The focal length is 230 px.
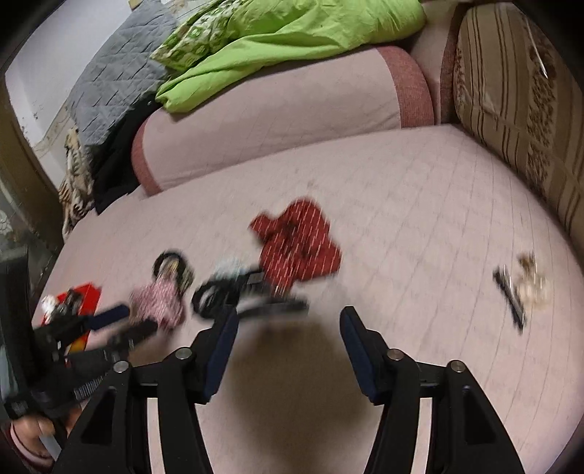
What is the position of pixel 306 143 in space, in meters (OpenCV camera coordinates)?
(0.038, -0.230, 0.437)

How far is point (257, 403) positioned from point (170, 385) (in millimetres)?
128

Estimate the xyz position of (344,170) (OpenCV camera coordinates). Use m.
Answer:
(0.085, -0.123, 0.317)

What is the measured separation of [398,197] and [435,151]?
0.539 feet

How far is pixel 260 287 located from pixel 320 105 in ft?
1.237

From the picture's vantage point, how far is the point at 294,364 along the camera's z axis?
167 mm

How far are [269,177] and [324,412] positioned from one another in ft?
1.124

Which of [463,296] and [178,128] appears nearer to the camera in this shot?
[463,296]

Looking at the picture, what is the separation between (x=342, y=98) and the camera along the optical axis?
36.4cm

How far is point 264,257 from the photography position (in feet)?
0.667

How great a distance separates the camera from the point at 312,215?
0.726 ft

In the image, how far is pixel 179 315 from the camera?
0.225m

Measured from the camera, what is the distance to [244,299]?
0.223 meters

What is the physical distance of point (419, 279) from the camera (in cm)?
17.7

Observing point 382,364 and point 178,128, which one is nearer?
point 382,364

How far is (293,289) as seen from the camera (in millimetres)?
213

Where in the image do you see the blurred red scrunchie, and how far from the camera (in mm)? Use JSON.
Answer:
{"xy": [295, 251], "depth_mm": 207}

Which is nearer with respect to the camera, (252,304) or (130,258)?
(252,304)
